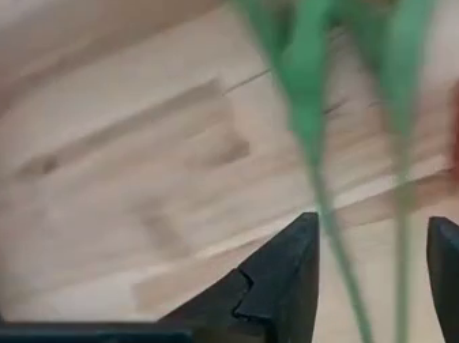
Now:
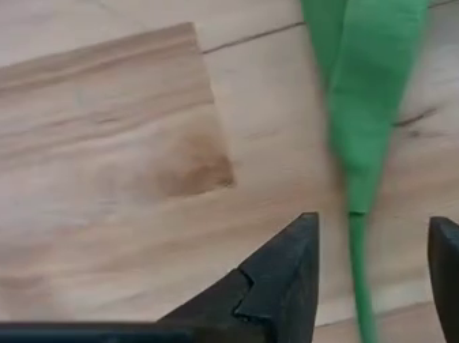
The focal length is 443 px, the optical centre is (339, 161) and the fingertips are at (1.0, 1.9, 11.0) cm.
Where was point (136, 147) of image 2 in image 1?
[201, 143]
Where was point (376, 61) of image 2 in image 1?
[305, 85]
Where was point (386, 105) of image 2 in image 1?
[315, 106]
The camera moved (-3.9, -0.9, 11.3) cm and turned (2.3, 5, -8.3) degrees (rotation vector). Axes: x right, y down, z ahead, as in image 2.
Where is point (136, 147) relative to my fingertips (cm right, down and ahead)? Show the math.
Match in image 1: (201, 143)
Lens distortion: small
With the camera's turn undone = (201, 143) rotated by (-2.3, -5, 8.3) degrees = (161, 137)
Parallax in x = 161 - 136 = 25 px
Pixels from centre = 161 - 339 = -178 px
Depth = (focal length * move right - pixels from centre * move ahead) / parallax = (443 * (-3.9) - (-178) * 11.3) / 25 = (-1727.7 - (-2011.4)) / 25 = 283.7 / 25 = 11.3 cm
Right of the camera = (x - centre x) * depth / focal length = (136 - 339) * 11.3 / 443 = -5.2 cm
Down from the camera = (y - centre y) * depth / focal length = (147 - 161) * 11.3 / 443 = -0.4 cm
Offset = (right, down, depth) - fingertips = (-5.2, -0.4, 11.3) - (1.0, 1.9, 11.0) = (-6.2, -2.3, 0.3) cm
Would the fingertips close on that exact spot? no
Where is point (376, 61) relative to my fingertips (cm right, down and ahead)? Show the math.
Match in image 1: (305, 85)
Lens distortion: small
With the camera's turn undone = (305, 85) rotated by (-2.3, -5, 8.3) degrees = (276, 96)
Parallax in x = 276 - 376 = -100 px
Pixels from centre = 276 - 339 = -63 px
Depth = (focal length * move right - pixels from centre * move ahead) / parallax = (443 * (-3.9) - (-63) * 11.3) / (-100) = (-1727.7 - (-711.9)) / (-100) = -1015.8 / (-100) = 10.2 cm
Right of the camera = (x - centre x) * depth / focal length = (376 - 339) * 10.2 / 443 = 0.9 cm
Down from the camera = (y - centre y) * depth / focal length = (61 - 161) * 10.2 / 443 = -2.3 cm
Offset = (right, down, depth) - fingertips = (0.9, -2.3, 10.2) - (1.0, 1.9, 11.0) = (-0.1, -4.2, -0.8) cm
Would the fingertips close on that exact spot? no
